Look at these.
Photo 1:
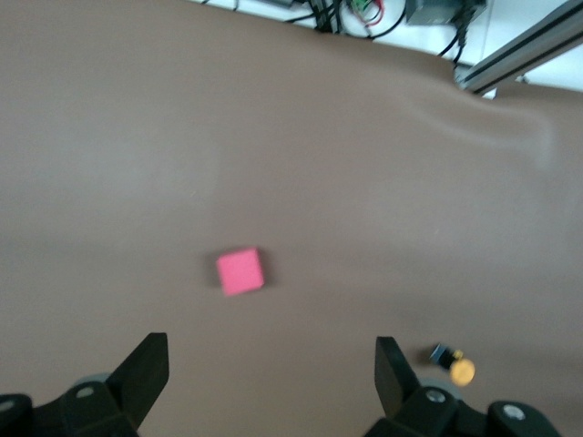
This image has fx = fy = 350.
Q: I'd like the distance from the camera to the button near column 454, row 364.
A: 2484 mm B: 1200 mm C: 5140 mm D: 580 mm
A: D
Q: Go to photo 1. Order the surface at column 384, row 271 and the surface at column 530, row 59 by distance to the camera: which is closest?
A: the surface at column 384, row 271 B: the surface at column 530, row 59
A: B
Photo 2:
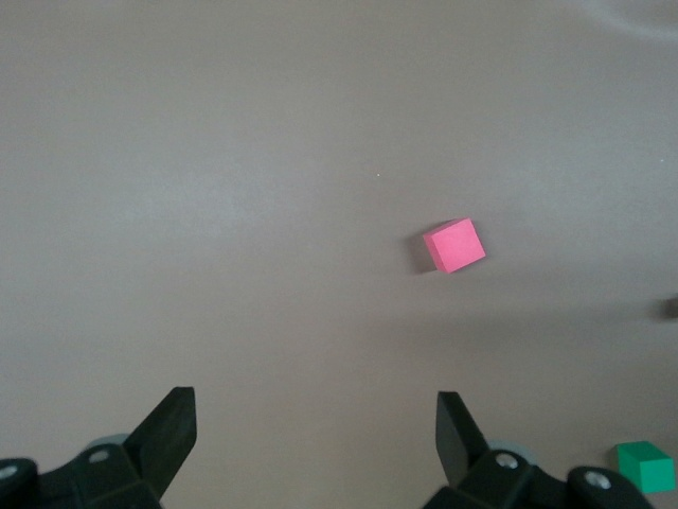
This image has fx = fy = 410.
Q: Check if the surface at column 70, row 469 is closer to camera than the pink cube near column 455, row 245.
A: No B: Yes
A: B
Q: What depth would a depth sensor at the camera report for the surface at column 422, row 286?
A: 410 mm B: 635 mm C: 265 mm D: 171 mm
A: B
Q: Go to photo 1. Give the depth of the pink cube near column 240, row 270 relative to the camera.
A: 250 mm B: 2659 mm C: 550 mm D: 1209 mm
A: C
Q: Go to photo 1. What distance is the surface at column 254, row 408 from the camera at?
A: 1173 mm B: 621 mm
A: B
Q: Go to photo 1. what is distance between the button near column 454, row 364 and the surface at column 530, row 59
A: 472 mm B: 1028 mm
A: A
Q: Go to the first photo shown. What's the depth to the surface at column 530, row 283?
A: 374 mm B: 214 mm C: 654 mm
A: C
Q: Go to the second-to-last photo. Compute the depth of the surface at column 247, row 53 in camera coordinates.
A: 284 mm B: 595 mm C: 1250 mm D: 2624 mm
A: B
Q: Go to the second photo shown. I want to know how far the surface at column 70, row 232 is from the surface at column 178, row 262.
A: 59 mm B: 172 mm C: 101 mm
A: B
